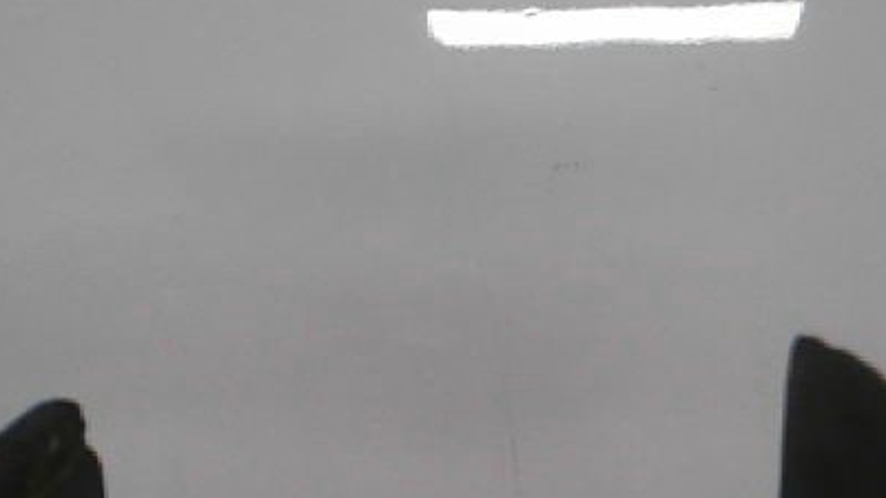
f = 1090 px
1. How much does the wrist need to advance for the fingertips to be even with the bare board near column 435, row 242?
Estimated 0.234 m.
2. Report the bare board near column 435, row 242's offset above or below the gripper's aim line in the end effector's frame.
You'd move 0.079 m down.
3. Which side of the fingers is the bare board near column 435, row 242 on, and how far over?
0.002 m left or so.
